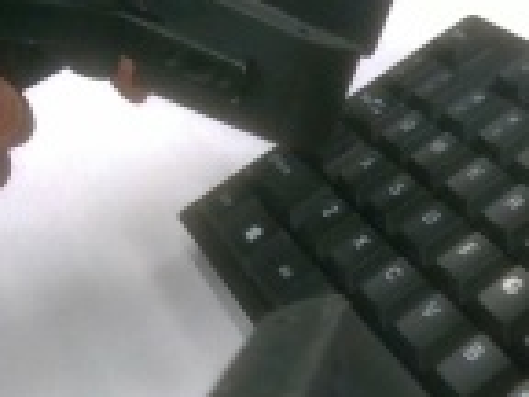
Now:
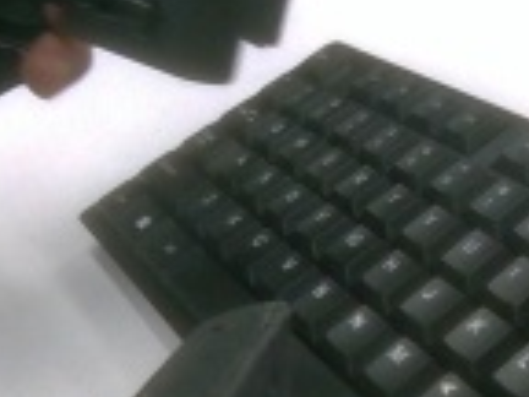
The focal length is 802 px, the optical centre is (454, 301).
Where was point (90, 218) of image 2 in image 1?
[191, 220]
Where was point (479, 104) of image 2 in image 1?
out of view
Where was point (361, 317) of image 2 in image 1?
out of view
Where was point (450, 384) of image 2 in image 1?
out of view
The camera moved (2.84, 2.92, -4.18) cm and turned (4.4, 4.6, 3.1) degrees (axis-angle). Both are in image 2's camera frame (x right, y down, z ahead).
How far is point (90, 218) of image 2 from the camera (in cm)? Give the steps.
In image 1: (191, 220)
Lens distortion: small
Corrected for the turn = (191, 220) rotated by (-4.4, -4.6, -3.1) degrees = (116, 297)
Parallax in y = 297 − 218 = 79 px
Pixels from centre = 297 − 301 = -4 px
Depth = (focal length × move down − pixels from centre × move ahead) / parallax = (802 × 2.92 − (-4) × (-4.18)) / 79 = (2341.84 − 16.72) / 79 = 2325.12 / 79 = 29.4 cm
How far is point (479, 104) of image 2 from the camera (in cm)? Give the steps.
In image 1: out of view, so can't triangulate
Estimated depth ≈ 27.3 cm
